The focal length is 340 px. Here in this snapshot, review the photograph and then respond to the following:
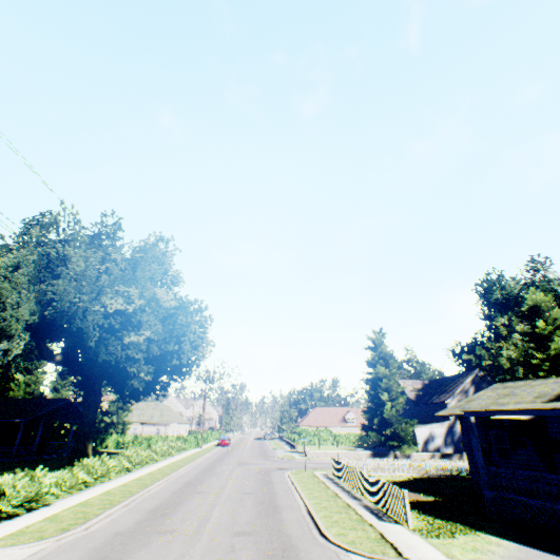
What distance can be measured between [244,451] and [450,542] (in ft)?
134

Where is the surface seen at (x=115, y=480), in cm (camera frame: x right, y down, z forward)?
(-1094, 1316, 2242)

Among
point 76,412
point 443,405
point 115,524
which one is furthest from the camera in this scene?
point 443,405

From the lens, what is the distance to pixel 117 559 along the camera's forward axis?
9.97 m

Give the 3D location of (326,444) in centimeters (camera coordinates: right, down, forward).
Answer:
(889, 3269, 7019)

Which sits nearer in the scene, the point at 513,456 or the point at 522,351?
the point at 513,456

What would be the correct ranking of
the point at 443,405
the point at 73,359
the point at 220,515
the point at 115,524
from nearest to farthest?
the point at 115,524 < the point at 220,515 < the point at 73,359 < the point at 443,405

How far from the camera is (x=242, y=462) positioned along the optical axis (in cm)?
3574

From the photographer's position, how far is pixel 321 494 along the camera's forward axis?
20020 mm

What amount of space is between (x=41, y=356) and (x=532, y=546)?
34162 mm

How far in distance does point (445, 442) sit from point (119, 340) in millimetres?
43710

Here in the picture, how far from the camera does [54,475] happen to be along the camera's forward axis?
1754 centimetres

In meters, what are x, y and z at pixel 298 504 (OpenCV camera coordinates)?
(0.86, 11.28, 17.80)

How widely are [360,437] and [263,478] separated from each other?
51.8 metres

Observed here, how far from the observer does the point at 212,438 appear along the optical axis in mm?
71054

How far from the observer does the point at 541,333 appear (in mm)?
32690

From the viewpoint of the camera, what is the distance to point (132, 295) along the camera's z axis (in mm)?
25911

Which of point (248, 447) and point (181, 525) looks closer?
point (181, 525)

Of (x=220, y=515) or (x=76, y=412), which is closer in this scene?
(x=220, y=515)

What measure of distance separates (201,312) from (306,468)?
1704cm

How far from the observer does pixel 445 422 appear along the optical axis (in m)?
48.3

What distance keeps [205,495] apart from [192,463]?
16.0m

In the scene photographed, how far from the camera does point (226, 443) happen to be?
59157mm
